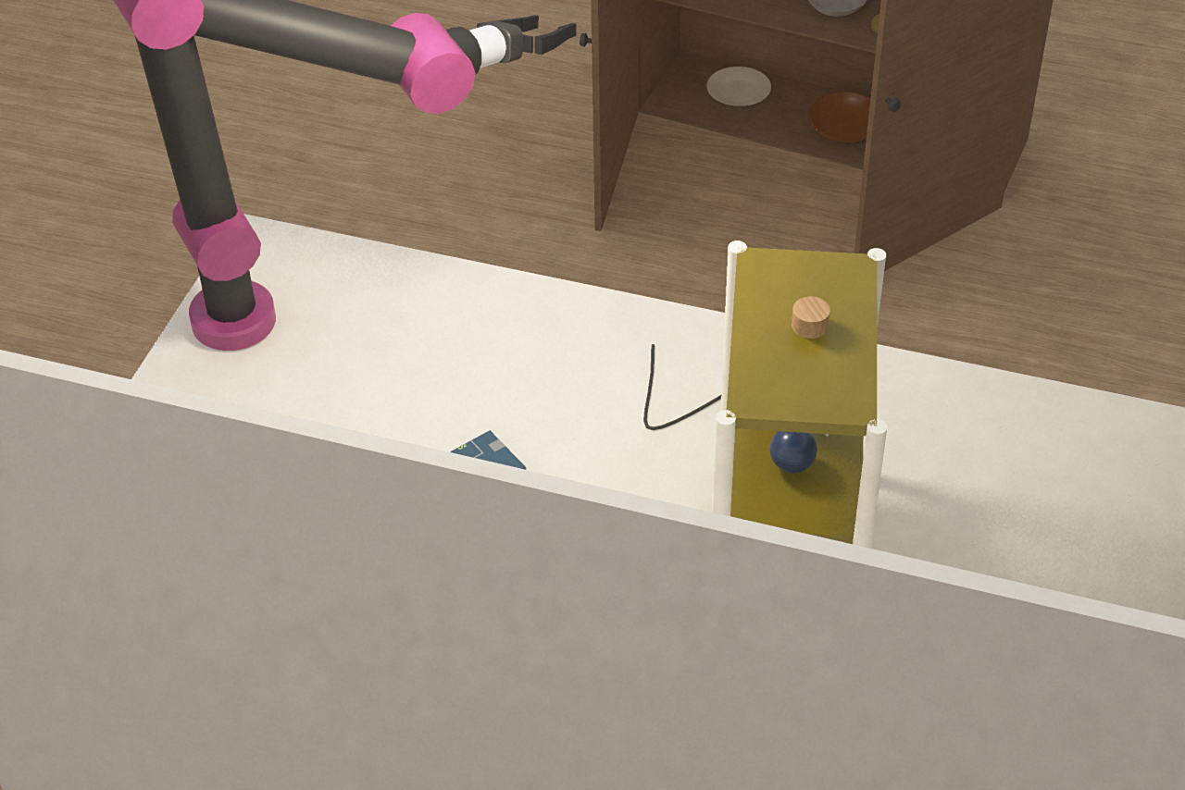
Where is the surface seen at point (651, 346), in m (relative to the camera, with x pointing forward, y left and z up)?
(2.870, -0.084, 0.069)

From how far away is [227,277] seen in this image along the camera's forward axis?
2.789 meters

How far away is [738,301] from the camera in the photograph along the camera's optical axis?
7.745ft

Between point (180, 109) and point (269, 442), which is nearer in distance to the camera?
point (269, 442)

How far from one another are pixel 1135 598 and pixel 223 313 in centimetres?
130.1

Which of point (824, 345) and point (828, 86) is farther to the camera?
point (828, 86)

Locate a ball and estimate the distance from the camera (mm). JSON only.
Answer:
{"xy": [793, 450], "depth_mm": 2388}

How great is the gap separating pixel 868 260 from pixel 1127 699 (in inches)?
27.70

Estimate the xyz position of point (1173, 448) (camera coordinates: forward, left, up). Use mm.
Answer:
(2727, -784, -72)

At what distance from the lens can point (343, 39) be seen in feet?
8.419

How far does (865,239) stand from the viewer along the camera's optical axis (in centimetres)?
408.8

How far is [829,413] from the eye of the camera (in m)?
2.234

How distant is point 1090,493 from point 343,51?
1134 millimetres

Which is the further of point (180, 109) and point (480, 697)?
point (180, 109)

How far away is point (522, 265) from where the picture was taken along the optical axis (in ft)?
13.906

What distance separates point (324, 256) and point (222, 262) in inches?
10.70

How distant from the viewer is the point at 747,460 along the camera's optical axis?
244.4 centimetres

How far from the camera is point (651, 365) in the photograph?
2.842 m
